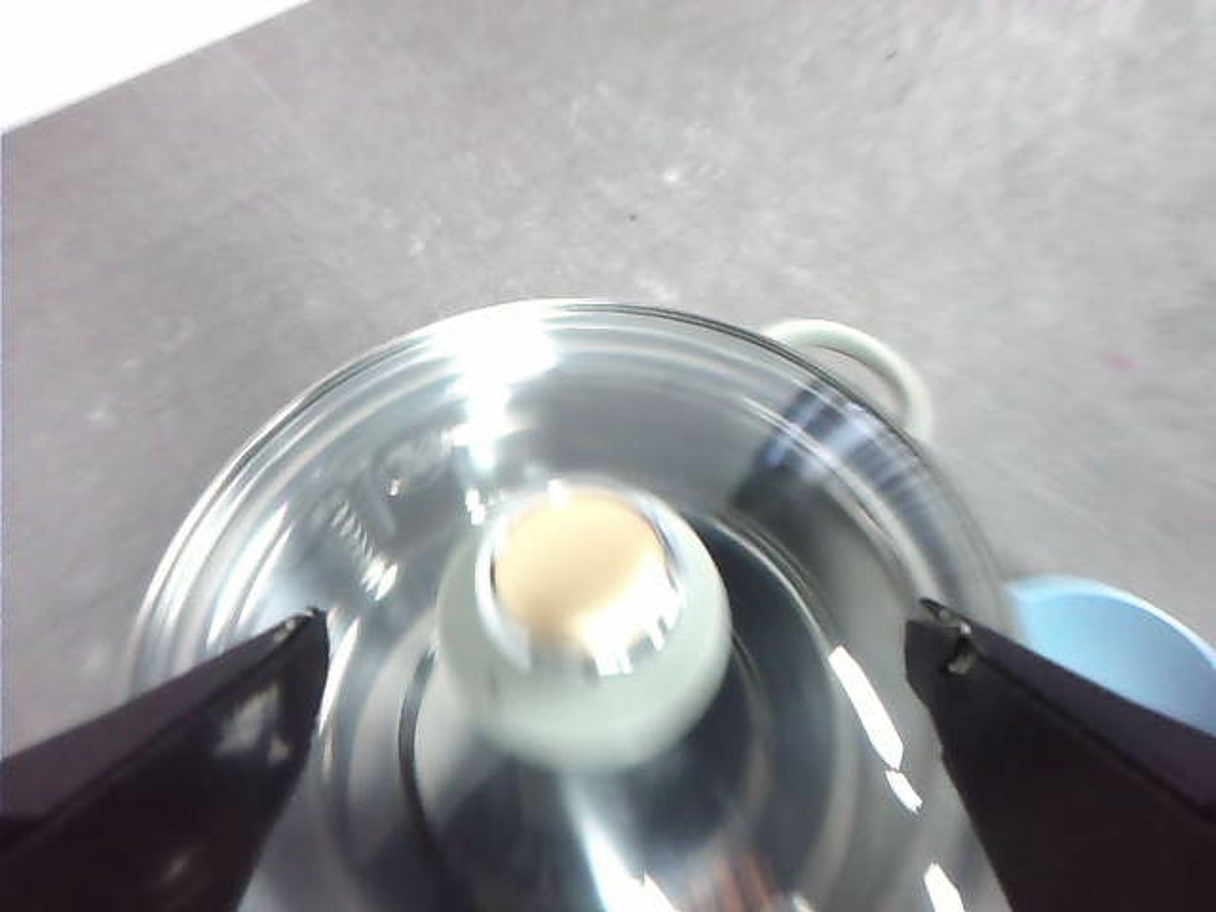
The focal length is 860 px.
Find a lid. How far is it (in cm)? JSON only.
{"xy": [669, 675], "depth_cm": 20.1}
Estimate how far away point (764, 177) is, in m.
0.511
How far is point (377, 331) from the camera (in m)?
0.450
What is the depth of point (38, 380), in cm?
43.6
